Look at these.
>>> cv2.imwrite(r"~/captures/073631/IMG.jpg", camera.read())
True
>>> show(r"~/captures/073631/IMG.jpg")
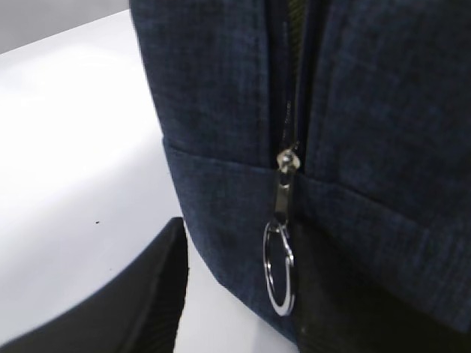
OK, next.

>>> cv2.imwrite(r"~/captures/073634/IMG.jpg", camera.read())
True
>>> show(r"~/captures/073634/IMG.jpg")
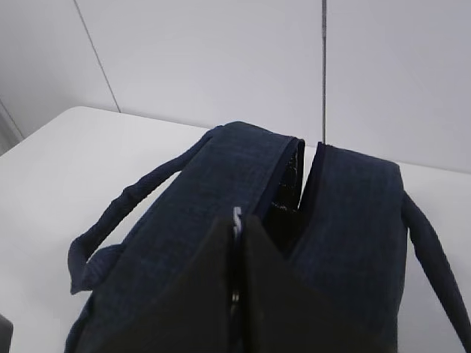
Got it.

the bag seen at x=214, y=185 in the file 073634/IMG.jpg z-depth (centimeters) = 21.3
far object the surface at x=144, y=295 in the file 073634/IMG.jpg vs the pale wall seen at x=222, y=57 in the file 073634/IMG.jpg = pale wall seen at x=222, y=57 in the file 073634/IMG.jpg
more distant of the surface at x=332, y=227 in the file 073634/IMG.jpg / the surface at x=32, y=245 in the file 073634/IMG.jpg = surface at x=32, y=245 in the file 073634/IMG.jpg
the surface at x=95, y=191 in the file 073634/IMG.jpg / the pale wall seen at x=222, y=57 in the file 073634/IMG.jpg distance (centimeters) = 26.3
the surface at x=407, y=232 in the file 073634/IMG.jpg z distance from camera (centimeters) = 21.6
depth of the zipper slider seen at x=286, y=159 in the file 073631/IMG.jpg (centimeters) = 10.0
